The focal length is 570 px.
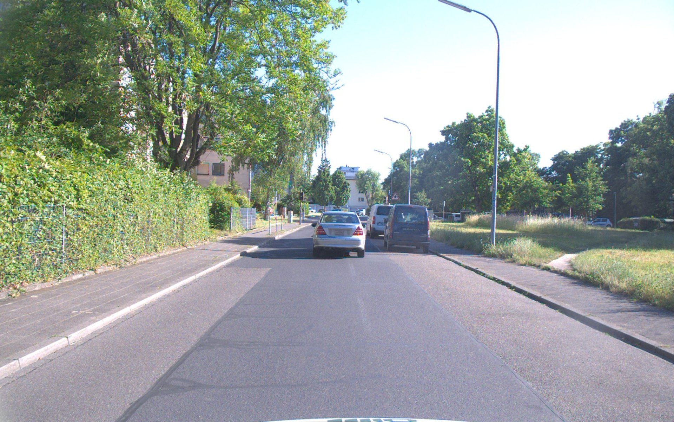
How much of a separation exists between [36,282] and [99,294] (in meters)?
1.22

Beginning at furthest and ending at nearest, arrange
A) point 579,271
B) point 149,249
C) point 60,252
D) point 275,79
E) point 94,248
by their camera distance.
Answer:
point 275,79, point 149,249, point 579,271, point 94,248, point 60,252

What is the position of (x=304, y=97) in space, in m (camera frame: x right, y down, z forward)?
(-1.46, -4.03, 21.79)

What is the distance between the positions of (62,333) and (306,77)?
15751 mm

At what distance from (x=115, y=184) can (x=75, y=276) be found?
2.92 meters

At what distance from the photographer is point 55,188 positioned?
33.7 feet

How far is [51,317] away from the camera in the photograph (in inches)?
296

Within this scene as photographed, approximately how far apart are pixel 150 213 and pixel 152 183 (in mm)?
865

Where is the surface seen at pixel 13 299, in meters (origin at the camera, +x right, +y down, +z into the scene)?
(-4.90, 1.31, 8.44)

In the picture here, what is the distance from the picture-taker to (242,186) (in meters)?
64.8

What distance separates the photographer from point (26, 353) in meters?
5.69

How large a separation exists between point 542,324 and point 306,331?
11.2 feet

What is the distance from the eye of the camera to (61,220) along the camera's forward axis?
10.4 metres

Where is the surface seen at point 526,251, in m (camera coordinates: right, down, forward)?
(6.03, 1.36, 18.59)

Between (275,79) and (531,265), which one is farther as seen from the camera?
(275,79)

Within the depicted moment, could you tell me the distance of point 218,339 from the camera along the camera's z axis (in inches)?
269

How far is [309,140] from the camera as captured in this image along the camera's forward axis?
1902 inches

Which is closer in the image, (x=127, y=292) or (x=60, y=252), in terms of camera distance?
(x=127, y=292)

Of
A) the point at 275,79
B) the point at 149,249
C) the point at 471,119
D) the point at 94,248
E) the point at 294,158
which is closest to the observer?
the point at 94,248

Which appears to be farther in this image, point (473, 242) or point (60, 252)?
point (473, 242)

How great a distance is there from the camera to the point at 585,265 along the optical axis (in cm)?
1444

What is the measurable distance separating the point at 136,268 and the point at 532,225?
33082 millimetres

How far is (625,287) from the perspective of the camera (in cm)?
1122
